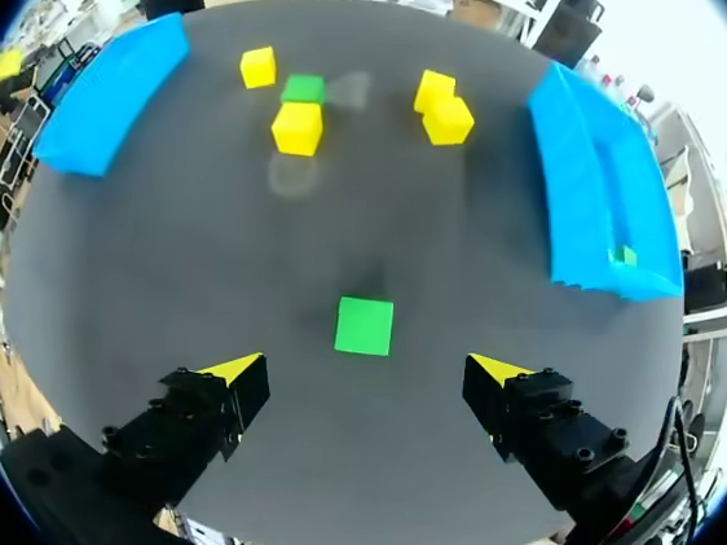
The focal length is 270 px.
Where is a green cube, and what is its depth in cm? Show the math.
Location: (365, 320)
Endpoints: (336, 323), (390, 329)
Span in the image = √((390 − 336)² + (329 − 323)²) = 54 px
True span ≈ 2.9 cm
Depth = focal length × true span / span in the image = 270 × 2.9 / 54 = 14.5 cm
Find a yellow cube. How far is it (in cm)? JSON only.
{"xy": [296, 128], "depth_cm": 17.0}
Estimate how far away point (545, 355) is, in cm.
17.8
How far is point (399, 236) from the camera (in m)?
0.188
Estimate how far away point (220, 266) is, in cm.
17.2
